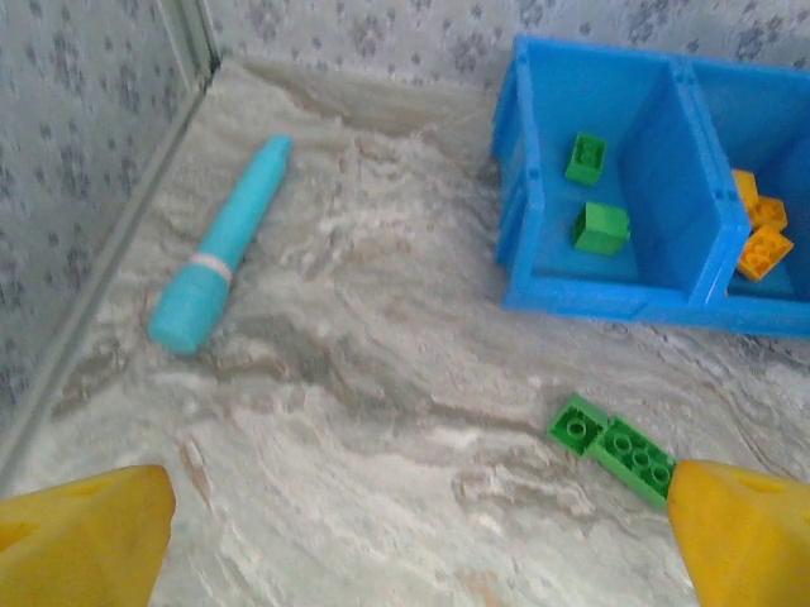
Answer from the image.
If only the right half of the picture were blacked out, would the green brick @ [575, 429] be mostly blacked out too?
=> yes
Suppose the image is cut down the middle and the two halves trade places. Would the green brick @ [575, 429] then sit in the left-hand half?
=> yes
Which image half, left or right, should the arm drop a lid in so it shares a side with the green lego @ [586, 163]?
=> right
